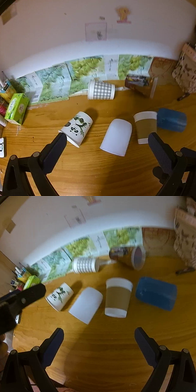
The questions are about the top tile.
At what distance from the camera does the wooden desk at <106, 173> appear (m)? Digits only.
0.221
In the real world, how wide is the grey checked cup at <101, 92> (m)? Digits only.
0.061
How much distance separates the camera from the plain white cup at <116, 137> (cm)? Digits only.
23.1
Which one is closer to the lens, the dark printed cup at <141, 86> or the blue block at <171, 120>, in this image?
blue block
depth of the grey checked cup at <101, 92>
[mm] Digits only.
309
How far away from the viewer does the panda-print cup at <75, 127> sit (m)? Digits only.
0.233
